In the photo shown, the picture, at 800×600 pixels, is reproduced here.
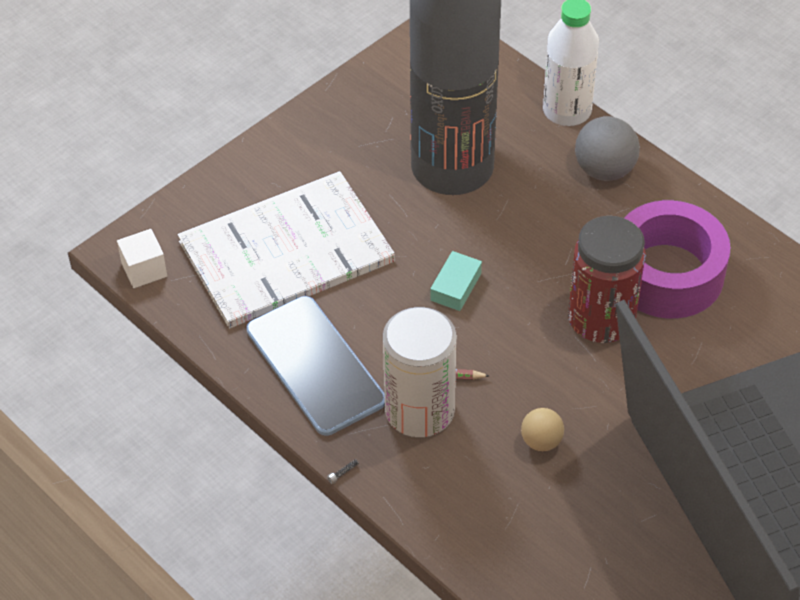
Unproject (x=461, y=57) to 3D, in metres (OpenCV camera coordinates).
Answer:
(0.059, -0.232, 1.719)

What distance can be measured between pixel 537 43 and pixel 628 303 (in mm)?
1389

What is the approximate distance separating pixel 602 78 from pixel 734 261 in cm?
120.4

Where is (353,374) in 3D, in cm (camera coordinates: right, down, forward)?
(-4.5, 7.1, 172.5)

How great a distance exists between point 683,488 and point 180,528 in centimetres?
103.2

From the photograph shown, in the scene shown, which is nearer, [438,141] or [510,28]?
[438,141]

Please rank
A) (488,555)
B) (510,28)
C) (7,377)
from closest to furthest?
(488,555)
(7,377)
(510,28)

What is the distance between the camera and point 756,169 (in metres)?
2.85

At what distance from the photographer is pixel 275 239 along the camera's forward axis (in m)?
1.82

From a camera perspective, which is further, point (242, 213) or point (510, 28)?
point (510, 28)

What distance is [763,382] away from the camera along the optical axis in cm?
171.0

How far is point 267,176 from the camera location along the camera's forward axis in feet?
6.21

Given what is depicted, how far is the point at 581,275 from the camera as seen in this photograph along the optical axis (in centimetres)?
168.8

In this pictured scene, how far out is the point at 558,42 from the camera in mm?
1855

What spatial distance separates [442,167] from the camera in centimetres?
184.4

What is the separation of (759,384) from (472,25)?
0.43 m

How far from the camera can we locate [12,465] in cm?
128.3
